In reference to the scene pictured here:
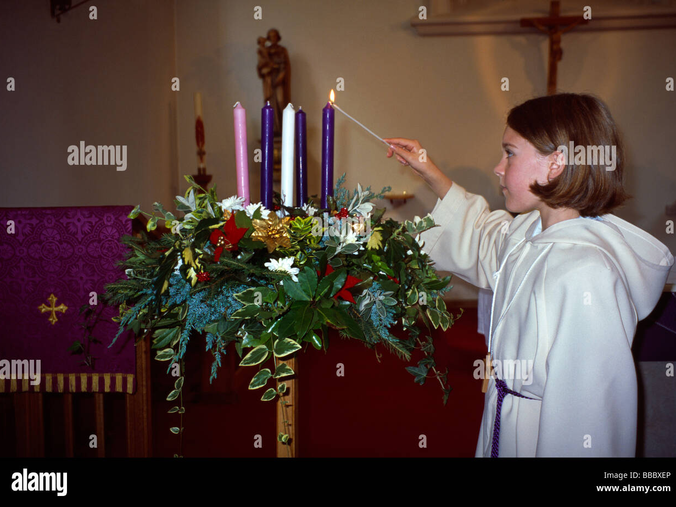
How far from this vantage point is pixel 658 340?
1.62 meters

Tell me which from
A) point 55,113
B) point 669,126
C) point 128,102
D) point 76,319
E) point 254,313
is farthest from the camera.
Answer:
point 669,126

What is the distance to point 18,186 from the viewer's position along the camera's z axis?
2.67 meters

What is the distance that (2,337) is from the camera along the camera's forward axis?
124 centimetres

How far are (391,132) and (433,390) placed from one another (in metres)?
3.05

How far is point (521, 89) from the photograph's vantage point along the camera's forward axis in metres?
5.27

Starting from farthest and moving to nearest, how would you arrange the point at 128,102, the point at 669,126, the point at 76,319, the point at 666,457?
the point at 669,126 → the point at 128,102 → the point at 666,457 → the point at 76,319

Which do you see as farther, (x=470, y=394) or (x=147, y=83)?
(x=147, y=83)

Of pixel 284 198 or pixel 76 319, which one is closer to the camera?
pixel 284 198

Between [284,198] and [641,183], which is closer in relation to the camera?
[284,198]

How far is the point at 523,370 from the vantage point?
1.11 m

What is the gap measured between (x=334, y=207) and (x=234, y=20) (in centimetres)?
499

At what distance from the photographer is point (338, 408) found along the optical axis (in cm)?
296

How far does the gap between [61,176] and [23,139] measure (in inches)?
13.9

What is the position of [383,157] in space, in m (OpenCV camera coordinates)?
(0.46, -0.99, 5.50)

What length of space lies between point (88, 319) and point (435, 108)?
4.71 metres

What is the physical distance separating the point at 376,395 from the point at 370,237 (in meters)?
2.36

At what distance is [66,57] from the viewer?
3124mm

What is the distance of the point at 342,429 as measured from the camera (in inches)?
106

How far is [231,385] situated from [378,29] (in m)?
3.86

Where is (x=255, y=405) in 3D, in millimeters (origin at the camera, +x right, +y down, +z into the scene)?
(-454, 834, 2940)

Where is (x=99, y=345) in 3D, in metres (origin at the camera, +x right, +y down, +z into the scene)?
(-0.56, 0.22, 1.25)

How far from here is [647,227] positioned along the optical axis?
17.4ft
